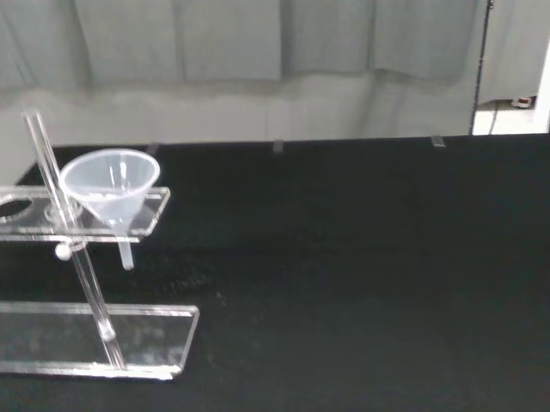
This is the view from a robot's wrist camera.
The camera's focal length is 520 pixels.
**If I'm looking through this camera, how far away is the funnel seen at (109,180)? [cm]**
52.3 cm

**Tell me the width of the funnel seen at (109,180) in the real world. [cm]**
8.0 cm

